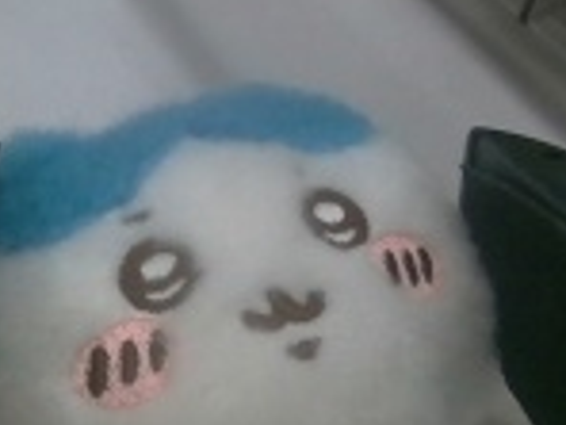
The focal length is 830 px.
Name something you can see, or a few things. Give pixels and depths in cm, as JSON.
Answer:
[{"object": "small white plush toy", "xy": [242, 308], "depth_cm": 7.1}]

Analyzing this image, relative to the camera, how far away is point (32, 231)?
7.4 centimetres

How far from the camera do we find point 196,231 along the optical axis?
0.241ft

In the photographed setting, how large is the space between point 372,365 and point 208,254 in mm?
16

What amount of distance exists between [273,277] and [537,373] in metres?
0.028

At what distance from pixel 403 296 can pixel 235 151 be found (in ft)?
0.066

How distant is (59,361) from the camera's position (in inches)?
2.70

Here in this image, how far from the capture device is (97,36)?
215mm

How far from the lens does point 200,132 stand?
0.267 feet

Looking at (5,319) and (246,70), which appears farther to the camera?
(246,70)

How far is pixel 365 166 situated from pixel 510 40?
0.505 feet

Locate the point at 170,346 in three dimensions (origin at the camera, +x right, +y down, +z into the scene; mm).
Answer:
(-9, 11, 69)

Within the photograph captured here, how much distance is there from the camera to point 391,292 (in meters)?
0.077

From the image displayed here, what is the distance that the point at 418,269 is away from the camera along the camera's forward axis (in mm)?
80

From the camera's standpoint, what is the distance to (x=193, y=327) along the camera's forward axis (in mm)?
70

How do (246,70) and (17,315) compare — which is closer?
(17,315)

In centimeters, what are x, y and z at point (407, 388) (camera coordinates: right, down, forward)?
(1.0, 1.5, 7.5)
